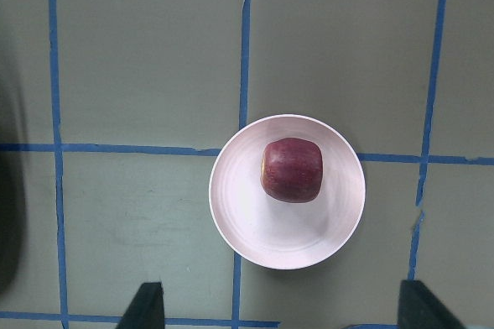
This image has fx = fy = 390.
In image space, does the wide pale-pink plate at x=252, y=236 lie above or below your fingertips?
above
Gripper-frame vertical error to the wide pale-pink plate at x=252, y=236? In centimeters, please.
8.7 down
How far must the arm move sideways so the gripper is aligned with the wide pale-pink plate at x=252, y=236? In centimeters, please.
1.8 to the left
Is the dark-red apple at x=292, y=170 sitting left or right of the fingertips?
right
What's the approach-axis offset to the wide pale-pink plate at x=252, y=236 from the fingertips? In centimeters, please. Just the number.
35.0
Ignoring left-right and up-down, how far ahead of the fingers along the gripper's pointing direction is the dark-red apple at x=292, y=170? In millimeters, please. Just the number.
281
